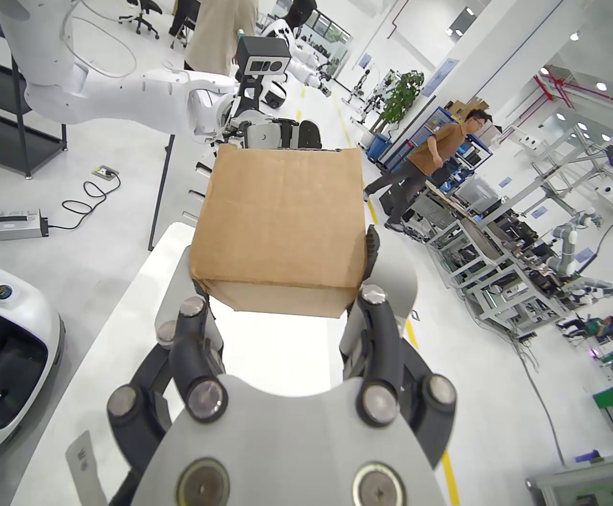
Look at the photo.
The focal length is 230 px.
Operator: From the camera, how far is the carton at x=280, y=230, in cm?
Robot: 10.9 cm from the camera.
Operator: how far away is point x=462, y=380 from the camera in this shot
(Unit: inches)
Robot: It's roughly 81.5 in from the lens.
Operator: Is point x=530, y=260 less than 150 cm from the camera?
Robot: no
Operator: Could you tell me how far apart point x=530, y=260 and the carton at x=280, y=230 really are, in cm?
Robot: It comes to 436.4 cm.
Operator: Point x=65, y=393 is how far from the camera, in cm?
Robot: I'd estimate 38.4 cm.
